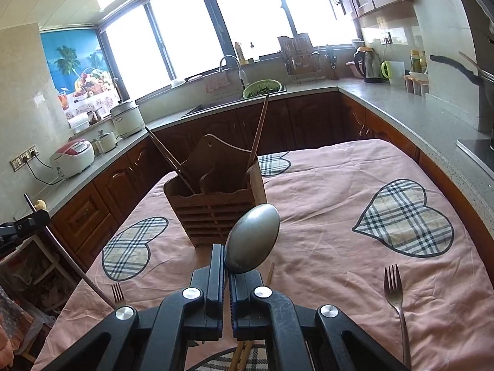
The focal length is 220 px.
- Panning which way, right or left, would be sensible if you want the pink cloth seen at <324, 263> centred in the shot? Format: JSON
- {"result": "right"}
- I want a half-size crop that includes the part of the pink cloth seen at <324, 263>. Which half do I discard, left or right? Format: JSON
- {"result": "left"}
